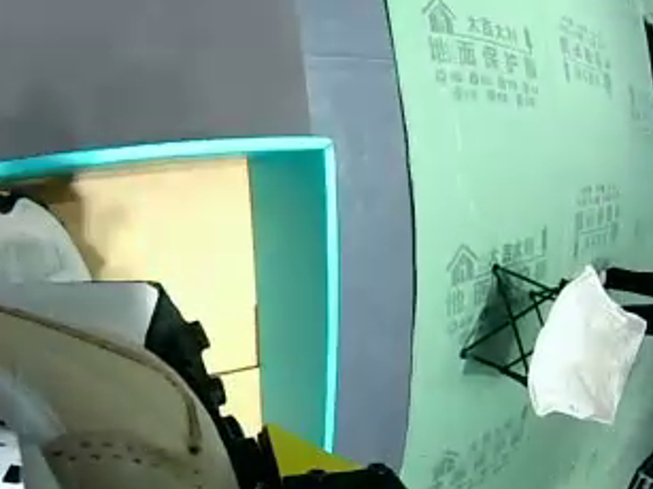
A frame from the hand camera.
From this vantage point, how far off is the spot at pixel 247,319?
(A) 0.265 m
(B) 0.440 m
B
Roughly how much farther back than the spot at pixel 135,111 is the spot at pixel 339,198?
(A) 1.069 m
(B) 2.350 m
(C) 11.362 m
(D) 5.167 m
A
If you measured straight from the spot at pixel 339,198 to the spot at pixel 247,319 with a ruler, what would you get?
(A) 5.908 m
(B) 1.028 m
(C) 1.841 m
(D) 3.298 m
B
Does the spot at pixel 71,224 lie beyond 0.1 m of the camera?
(A) No
(B) Yes
B
Give the 3D distance separating the spot at pixel 71,224 and the spot at pixel 149,324.
(A) 0.136 m
(B) 0.283 m
B
